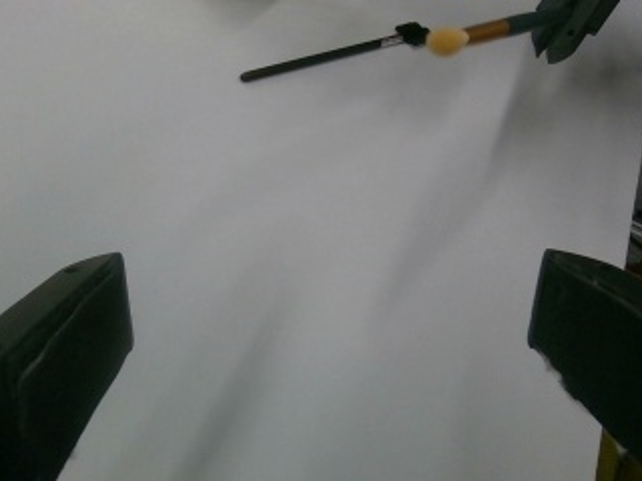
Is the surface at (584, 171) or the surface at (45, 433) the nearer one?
The surface at (45, 433)
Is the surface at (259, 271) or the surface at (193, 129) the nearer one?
The surface at (259, 271)
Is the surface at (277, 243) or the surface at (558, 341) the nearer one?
The surface at (558, 341)
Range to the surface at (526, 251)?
244mm
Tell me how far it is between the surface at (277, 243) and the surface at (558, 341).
144mm
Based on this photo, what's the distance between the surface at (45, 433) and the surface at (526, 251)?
239mm
